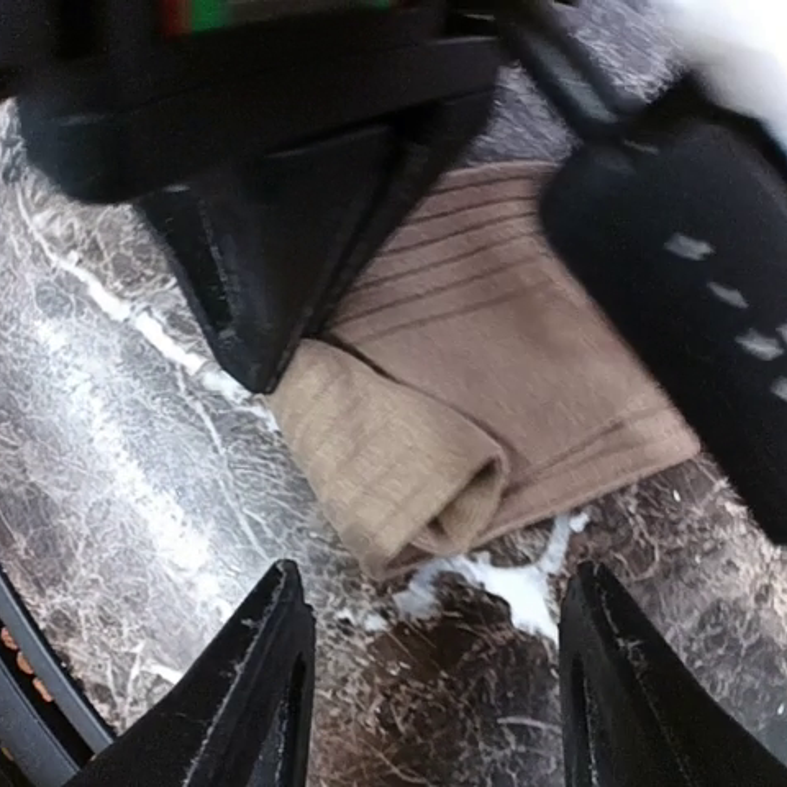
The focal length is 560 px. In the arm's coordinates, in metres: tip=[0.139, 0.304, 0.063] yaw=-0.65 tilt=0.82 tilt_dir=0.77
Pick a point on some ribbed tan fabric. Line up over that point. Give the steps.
Ribbed tan fabric: pixel (471, 402)
Where the gripper would land: (413, 570)
Gap right in the picture ≈ 0.014 m
Gap up in the picture ≈ 0.038 m
Picture right, in the arm's axes = (cos(yaw), sin(yaw)) = (cos(-0.65), sin(-0.65)) = (0.796, -0.605)
Picture up, in the arm's axes = (-sin(yaw), cos(yaw)) = (0.605, 0.796)
Move = gap right * picture right + gap up * picture up = 0.014 * (0.796, -0.605) + 0.038 * (0.605, 0.796) = (0.034, 0.022) m
Goal = tip + move = (0.139, 0.304) + (0.034, 0.022) = (0.173, 0.326) m
Length of the move = sqrt(0.034^2 + 0.022^2) = 0.040 m
Lined up before moving (within 0.02 m)? 0.040 >= 0.02, so no
